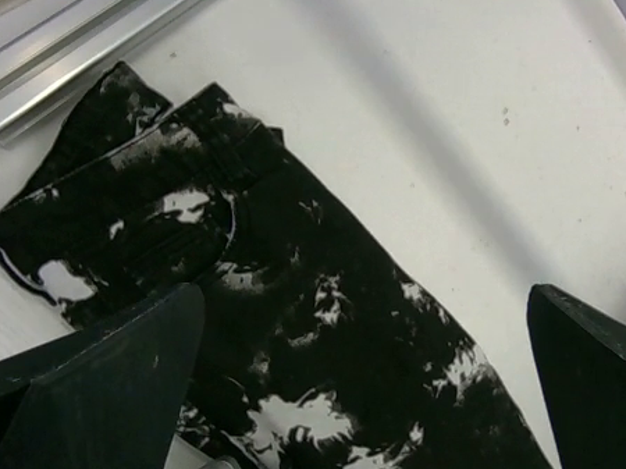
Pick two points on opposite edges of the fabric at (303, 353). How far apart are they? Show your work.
True size ≈ 18.1 cm
Edges: (203, 449), (395, 265)
Apparent size = √((395 - 203)² + (449 - 265)²) = 266 px
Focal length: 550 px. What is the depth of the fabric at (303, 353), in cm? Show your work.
Distance = focal length × true size / apparent size = 550 × 18.1 / 266 = 37.4 cm
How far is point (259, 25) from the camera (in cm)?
45.0
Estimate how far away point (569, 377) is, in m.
0.117
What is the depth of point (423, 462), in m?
0.416
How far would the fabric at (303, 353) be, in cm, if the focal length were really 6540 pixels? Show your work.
Distance = focal length × true size / apparent size = 6540 × 18.1 / 266 = 445.0 cm
